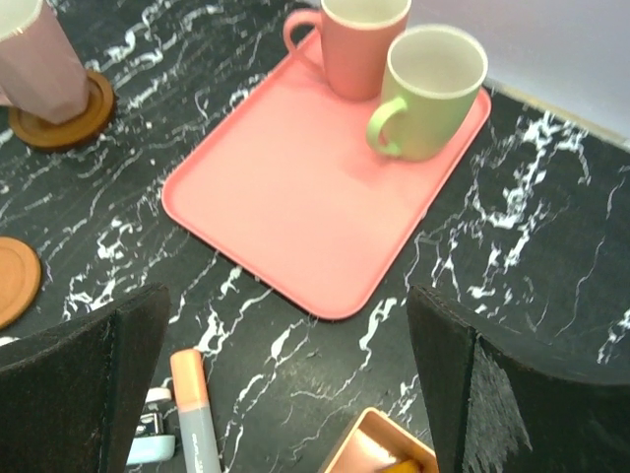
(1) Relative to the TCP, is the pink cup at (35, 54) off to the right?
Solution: No.
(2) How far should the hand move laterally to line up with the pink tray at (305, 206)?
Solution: Close to 0.8 centimeters right.
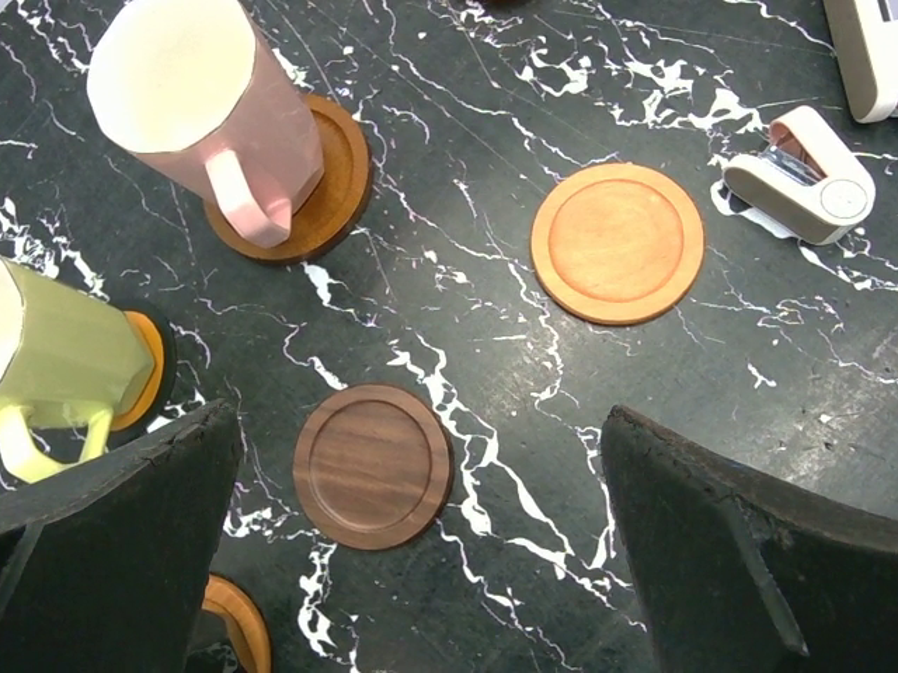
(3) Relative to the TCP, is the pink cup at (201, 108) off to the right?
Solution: No.
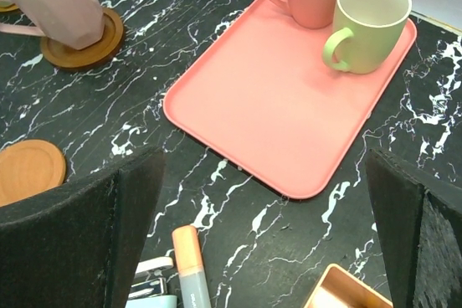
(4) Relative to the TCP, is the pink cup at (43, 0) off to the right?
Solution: No.
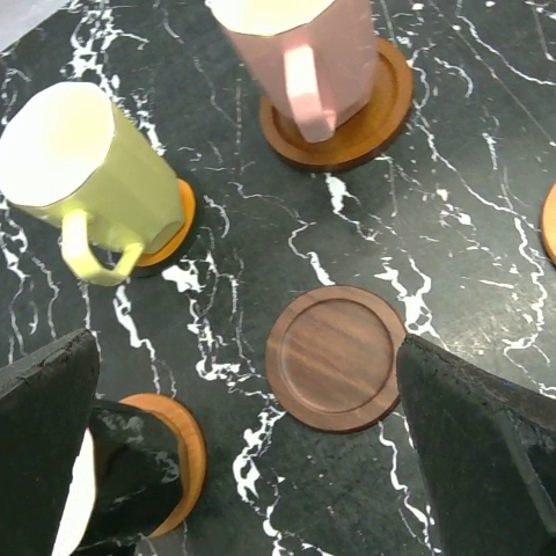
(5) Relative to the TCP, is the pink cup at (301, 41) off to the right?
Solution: Yes.
